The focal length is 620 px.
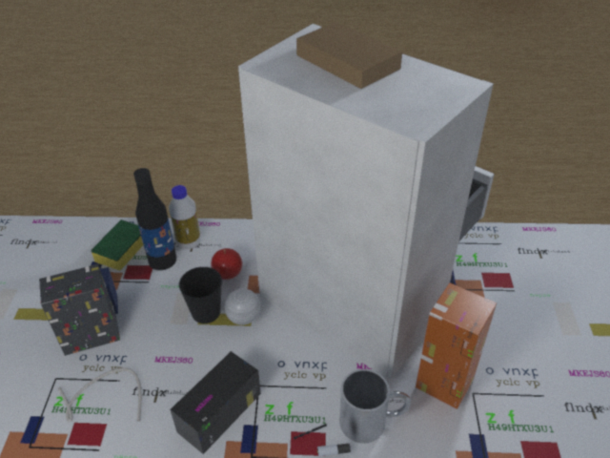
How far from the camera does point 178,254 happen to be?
1301 mm

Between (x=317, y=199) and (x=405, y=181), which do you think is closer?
(x=405, y=181)

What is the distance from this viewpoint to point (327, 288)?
3.421 ft

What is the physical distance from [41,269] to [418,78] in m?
0.871

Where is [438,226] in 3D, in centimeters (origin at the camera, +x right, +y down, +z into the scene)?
(19.6, -0.3, 91.7)

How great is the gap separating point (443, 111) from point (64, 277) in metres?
0.690

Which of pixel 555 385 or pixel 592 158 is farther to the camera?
pixel 592 158

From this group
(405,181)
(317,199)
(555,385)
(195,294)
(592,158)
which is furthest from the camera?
(592,158)

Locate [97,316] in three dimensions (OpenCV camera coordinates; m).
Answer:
(-0.365, 0.154, 1.077)

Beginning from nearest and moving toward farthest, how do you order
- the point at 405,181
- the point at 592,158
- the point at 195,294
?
1. the point at 405,181
2. the point at 195,294
3. the point at 592,158

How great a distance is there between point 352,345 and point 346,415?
0.520 feet

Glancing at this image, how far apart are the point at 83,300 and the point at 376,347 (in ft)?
1.652

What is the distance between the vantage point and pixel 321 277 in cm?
103.5

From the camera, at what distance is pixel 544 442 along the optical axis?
98.9 centimetres

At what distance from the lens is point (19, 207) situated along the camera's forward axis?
2.494 meters

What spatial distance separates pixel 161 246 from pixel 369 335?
1.500 feet

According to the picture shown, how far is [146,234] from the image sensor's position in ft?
3.934

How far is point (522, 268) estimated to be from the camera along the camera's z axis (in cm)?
126.1

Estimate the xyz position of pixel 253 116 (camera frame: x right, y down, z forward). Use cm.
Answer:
(-7.7, -16.6, 91.9)

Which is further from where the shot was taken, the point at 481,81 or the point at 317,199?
the point at 317,199

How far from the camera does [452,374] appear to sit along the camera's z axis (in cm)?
98.3

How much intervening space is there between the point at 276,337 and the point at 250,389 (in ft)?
0.490

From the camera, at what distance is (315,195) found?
0.924m
